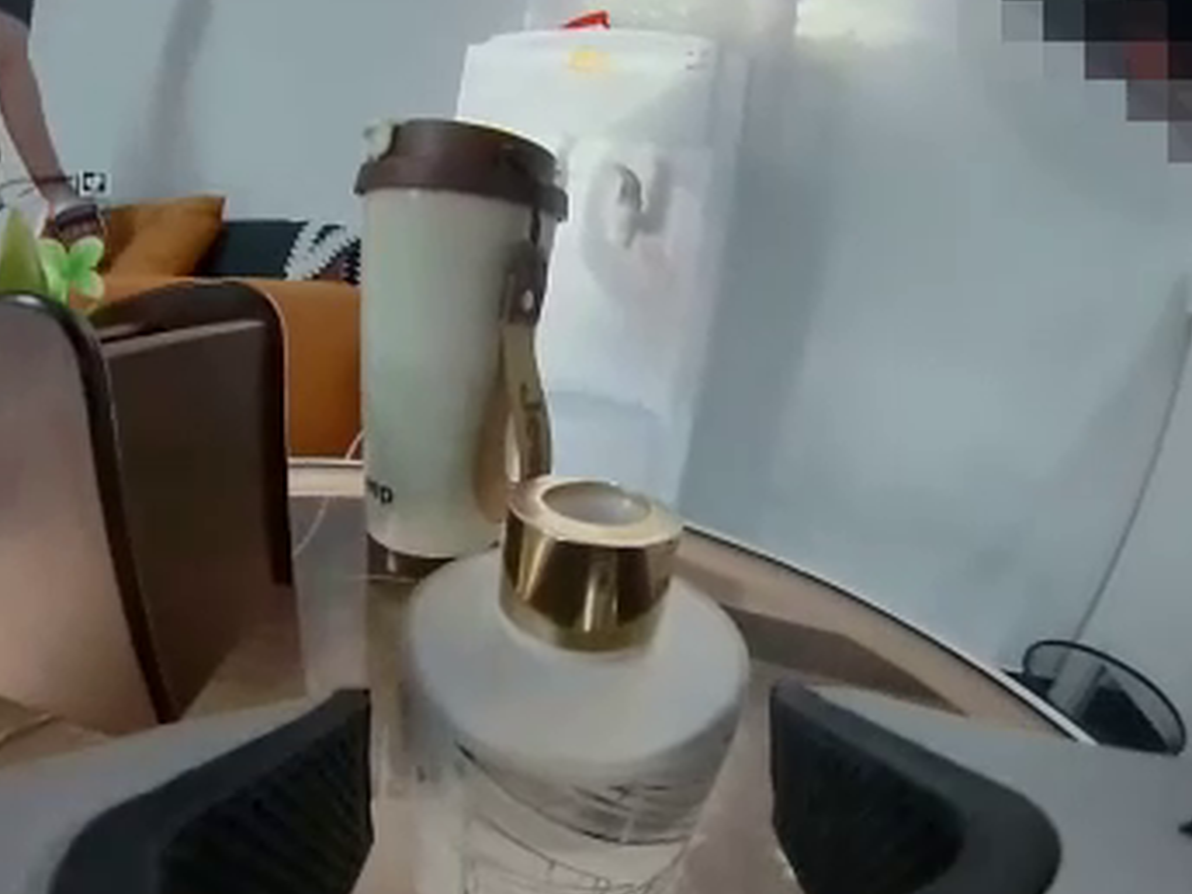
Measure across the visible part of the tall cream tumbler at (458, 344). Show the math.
Actual span ≈ 7.0 cm
Edges: (362, 344), (531, 344)
Apparent span = 531 - 362 = 169 px
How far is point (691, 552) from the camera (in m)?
0.32
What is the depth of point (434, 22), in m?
0.80
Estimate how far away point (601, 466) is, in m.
0.57
